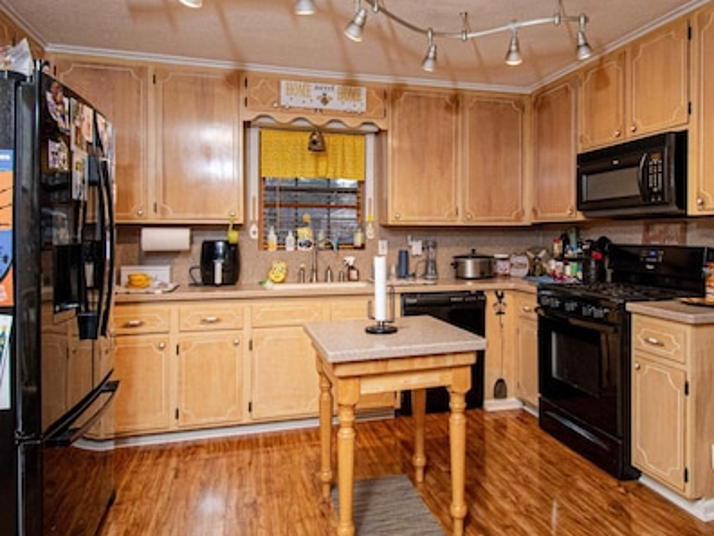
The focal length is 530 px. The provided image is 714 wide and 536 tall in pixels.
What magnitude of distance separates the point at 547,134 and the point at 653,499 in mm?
2553

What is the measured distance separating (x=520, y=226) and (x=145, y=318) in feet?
9.52

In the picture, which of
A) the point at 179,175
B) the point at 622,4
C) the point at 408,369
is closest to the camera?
the point at 408,369

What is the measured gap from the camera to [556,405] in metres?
3.29

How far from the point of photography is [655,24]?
9.00ft

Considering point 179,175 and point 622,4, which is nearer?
point 622,4

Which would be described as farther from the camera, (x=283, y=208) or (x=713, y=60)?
(x=283, y=208)

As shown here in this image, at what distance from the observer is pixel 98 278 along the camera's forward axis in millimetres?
2272

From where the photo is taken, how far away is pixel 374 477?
2857 millimetres

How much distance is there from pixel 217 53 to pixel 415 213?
1.75 metres

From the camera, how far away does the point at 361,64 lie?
3.58m

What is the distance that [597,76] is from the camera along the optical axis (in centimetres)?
327

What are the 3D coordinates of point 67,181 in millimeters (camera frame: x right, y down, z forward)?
(-1003, -308, 1944)

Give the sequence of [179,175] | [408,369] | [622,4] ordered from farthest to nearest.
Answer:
[179,175] > [622,4] > [408,369]

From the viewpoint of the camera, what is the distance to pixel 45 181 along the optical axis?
1.79m

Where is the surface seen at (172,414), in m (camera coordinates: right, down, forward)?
(-1.11, 0.88, 3.43)

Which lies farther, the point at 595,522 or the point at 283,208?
the point at 283,208

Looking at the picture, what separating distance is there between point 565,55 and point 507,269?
1703 mm

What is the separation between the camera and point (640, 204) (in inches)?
112

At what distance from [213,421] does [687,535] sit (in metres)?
2.63

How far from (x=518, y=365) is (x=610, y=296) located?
1242mm

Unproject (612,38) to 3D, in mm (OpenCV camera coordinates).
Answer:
(1542, -1383, 3011)

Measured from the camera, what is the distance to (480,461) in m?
3.01
